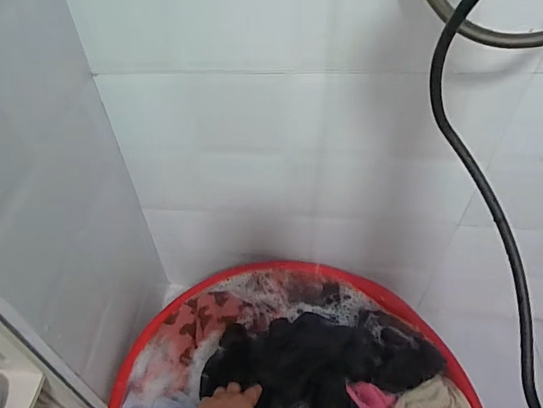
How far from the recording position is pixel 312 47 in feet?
1.889

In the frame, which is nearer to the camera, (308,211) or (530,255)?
(308,211)

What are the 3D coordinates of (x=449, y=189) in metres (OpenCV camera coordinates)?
(0.293, -0.024, 0.751)

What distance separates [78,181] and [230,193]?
26.7 centimetres

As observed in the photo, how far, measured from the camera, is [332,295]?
2.657 feet

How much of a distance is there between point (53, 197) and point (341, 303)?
0.528 metres

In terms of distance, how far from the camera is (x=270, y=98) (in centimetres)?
63.5

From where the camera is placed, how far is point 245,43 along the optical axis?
579 mm

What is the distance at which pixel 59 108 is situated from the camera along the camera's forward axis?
535 millimetres

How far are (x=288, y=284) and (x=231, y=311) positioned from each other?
130 mm

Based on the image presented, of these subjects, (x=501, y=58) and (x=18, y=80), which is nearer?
(x=18, y=80)

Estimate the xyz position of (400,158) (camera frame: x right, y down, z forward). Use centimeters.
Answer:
(20.6, -7.3, 71.9)

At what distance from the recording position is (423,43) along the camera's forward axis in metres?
0.557

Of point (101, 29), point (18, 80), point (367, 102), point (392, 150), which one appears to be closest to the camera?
point (18, 80)

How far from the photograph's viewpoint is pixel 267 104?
642mm

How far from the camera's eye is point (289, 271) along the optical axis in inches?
33.37

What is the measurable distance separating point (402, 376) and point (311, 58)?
51.8 centimetres

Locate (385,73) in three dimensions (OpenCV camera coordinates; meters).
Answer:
(0.152, -0.176, 0.601)

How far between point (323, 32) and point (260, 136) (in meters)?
0.184

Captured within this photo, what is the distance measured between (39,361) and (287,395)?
37.0 cm

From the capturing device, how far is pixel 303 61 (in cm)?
59.2

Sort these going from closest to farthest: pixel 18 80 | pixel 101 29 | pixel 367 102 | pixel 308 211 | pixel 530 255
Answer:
pixel 18 80 < pixel 101 29 < pixel 367 102 < pixel 308 211 < pixel 530 255

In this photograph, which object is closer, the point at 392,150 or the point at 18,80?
the point at 18,80
